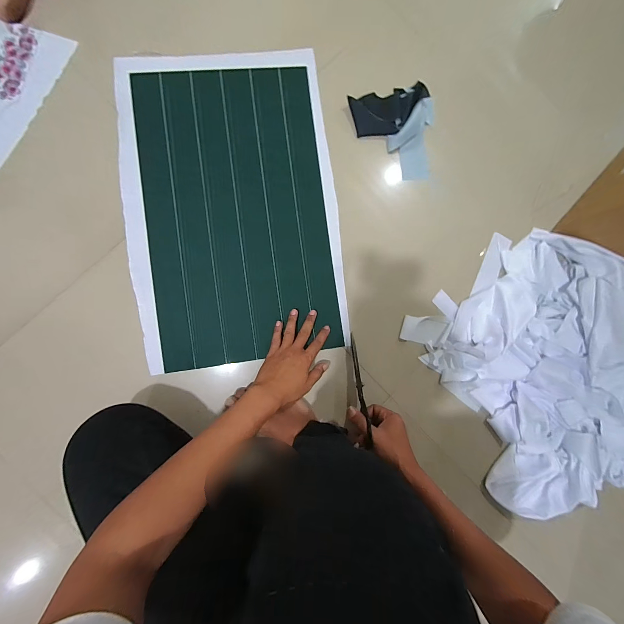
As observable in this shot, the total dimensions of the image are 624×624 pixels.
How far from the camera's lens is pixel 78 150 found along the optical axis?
0.644 meters

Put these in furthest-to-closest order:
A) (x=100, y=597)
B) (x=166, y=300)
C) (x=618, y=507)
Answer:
1. (x=618, y=507)
2. (x=166, y=300)
3. (x=100, y=597)

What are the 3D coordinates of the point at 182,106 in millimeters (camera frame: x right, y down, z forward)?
(-264, -421, 598)

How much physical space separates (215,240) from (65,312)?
1.076 ft

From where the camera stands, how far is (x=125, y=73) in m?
0.583

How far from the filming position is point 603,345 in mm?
553

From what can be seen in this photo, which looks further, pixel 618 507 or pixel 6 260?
pixel 618 507

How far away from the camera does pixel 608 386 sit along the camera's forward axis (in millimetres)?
572

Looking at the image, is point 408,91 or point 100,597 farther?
point 408,91

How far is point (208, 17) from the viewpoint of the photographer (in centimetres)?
69.3

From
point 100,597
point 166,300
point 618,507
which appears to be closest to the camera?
point 100,597

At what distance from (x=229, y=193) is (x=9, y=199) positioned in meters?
0.444

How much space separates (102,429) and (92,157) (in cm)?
60.5

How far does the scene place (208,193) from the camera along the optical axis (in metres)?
0.595

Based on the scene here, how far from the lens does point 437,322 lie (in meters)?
0.614

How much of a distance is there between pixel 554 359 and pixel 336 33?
0.973 m

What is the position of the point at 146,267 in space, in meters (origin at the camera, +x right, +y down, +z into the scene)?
(-0.327, -0.088, 0.578)

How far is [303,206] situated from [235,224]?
0.475 feet

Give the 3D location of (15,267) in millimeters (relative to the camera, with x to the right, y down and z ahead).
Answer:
(-655, -98, 645)

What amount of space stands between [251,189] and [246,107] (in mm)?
172

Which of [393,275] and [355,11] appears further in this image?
[355,11]

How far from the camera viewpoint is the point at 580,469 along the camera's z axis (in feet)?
1.887

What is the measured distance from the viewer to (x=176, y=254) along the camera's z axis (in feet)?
1.916
